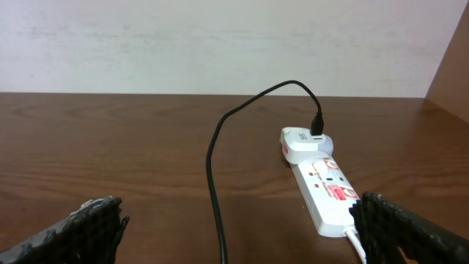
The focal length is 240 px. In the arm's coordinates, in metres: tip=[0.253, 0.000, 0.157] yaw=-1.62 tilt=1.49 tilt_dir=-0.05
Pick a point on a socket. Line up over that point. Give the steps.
Socket: at (330, 194)
Spot straight below the gripper: below the picture
Offset right in the picture ≈ 0.124 m
Offset up in the picture ≈ 0.156 m
Picture right, in the arm's axes = (cos(yaw), sin(yaw)) = (cos(-1.62), sin(-1.62)) = (-0.049, -0.999)
Picture up, in the arm's axes = (-sin(yaw), cos(yaw)) = (0.999, -0.049)
Move = offset right × picture right + offset up × picture up = 0.124 × (-0.049, -0.999) + 0.156 × (0.999, -0.049) = (0.150, -0.132) m
Target = tip + move = (0.253, 0.000) + (0.150, -0.132) = (0.403, -0.132) m
Distance to move = √(0.150² + (-0.132)²) = 0.200 m
Lined up to begin with (within 0.02 m)? 0.200 ≥ 0.02, so no
